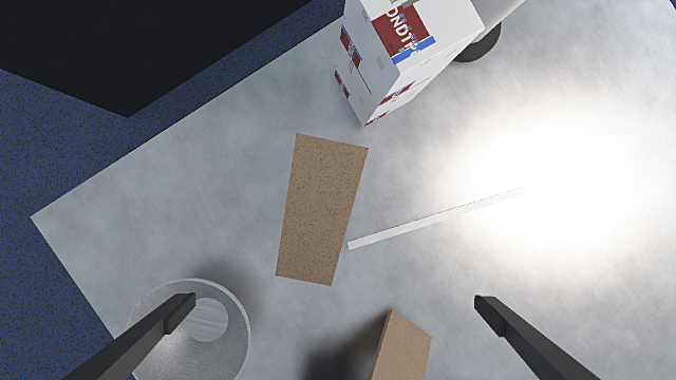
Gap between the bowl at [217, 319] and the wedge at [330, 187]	62 mm
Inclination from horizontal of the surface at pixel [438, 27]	0 deg
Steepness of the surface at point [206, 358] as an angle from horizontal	54 deg
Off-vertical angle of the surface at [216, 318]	90 deg
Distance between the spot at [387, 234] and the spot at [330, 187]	133 mm
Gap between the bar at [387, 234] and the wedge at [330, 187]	9 mm
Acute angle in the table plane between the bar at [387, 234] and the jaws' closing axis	18 deg
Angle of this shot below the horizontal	87 deg
